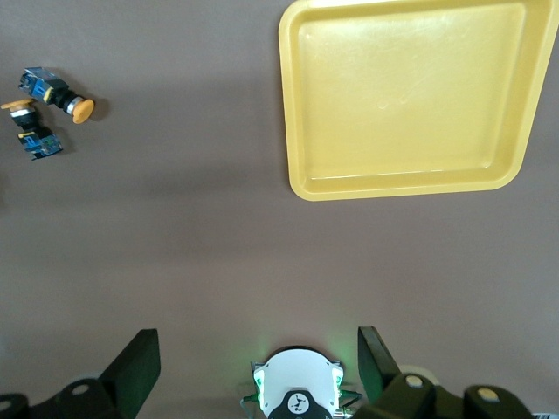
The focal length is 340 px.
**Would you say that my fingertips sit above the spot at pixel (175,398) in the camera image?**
yes

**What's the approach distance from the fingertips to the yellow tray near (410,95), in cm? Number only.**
31.8

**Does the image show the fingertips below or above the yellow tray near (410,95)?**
below

